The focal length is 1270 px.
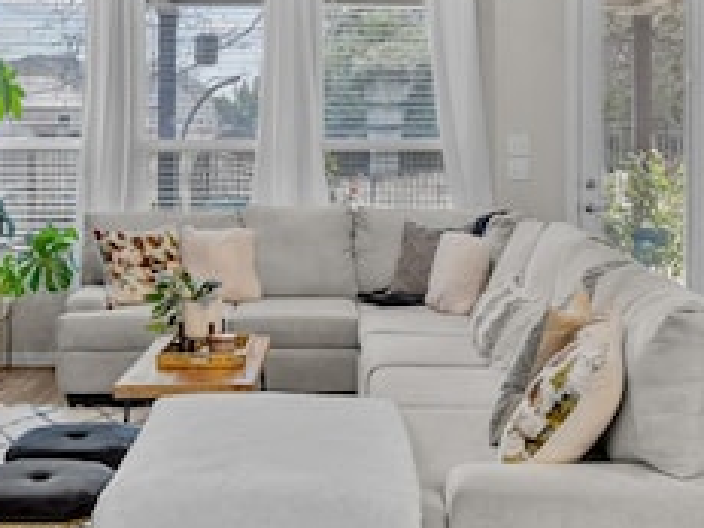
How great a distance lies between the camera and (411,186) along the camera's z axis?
698cm

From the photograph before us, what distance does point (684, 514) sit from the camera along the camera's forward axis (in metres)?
2.88

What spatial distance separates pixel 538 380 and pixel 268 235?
3.41m

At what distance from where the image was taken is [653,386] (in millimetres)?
2962

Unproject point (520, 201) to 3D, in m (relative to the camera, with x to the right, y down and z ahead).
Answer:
(0.92, -0.35, 6.92)

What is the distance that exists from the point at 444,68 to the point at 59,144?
7.10 feet

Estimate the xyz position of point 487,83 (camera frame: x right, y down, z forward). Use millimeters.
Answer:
(738, -989, 6851)

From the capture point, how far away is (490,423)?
3.48 m

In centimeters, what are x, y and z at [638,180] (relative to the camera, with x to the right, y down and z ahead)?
(157, -46, 693)

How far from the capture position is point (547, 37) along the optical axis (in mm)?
6828

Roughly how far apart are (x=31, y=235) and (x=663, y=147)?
11.4 feet

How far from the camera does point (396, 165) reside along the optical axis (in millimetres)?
6966

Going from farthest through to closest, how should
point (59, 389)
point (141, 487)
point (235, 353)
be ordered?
1. point (59, 389)
2. point (235, 353)
3. point (141, 487)

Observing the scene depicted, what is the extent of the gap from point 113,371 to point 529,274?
2.03m

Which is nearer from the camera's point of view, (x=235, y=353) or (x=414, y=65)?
(x=235, y=353)

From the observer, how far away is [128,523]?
9.20 ft

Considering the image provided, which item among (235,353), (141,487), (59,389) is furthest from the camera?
(59,389)

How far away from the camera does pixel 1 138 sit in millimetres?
6952

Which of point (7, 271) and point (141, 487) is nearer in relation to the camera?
point (141, 487)

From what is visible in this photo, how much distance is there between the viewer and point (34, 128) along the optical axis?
695 cm

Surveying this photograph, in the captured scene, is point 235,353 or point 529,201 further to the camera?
point 529,201

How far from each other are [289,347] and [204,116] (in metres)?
1.64

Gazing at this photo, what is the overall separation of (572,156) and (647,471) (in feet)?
13.4
